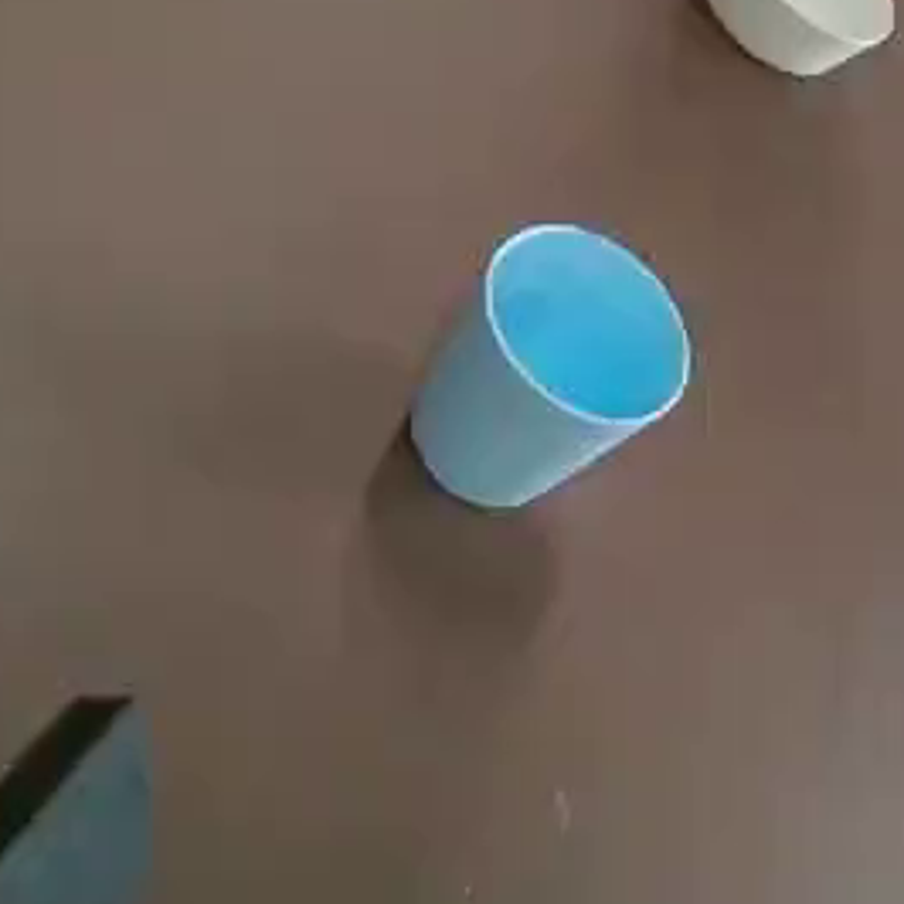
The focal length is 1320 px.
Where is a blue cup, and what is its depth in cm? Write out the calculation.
Location: (569, 358)
Edges: (417, 439), (657, 279)
Size in the image = sqrt((657 - 417)**2 + (439 - 279)**2) = 288 px
Physical size ~ 10.0 cm
Distance from the camera = focal length * physical size / size in the image = 1320 * 10.0 / 288 = 45.8 cm
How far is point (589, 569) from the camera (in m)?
0.48
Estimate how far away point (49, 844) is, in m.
0.12
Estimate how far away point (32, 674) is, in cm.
35.9
